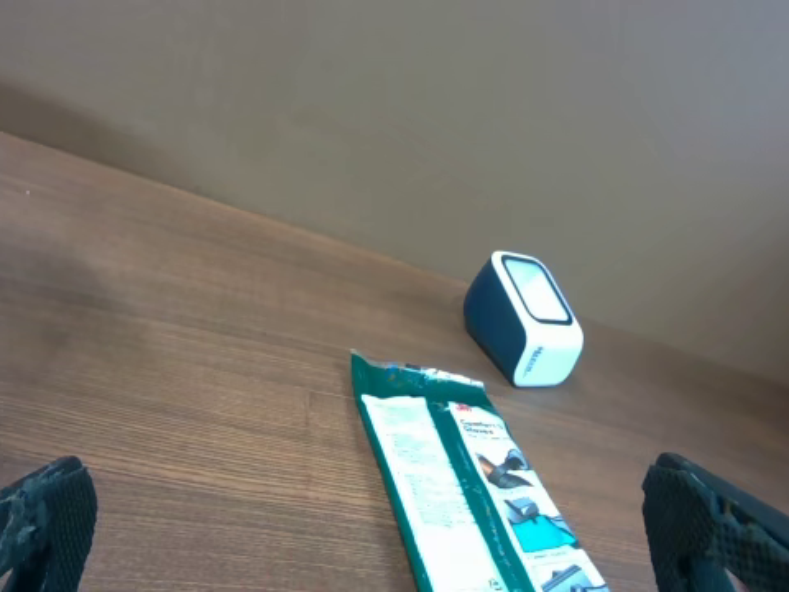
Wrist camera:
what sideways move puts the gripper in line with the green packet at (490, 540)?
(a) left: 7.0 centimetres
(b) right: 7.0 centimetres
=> (b) right: 7.0 centimetres
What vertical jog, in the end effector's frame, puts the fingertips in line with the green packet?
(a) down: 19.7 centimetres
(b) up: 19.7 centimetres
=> (a) down: 19.7 centimetres
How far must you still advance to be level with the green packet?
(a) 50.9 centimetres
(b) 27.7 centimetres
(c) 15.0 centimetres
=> (c) 15.0 centimetres
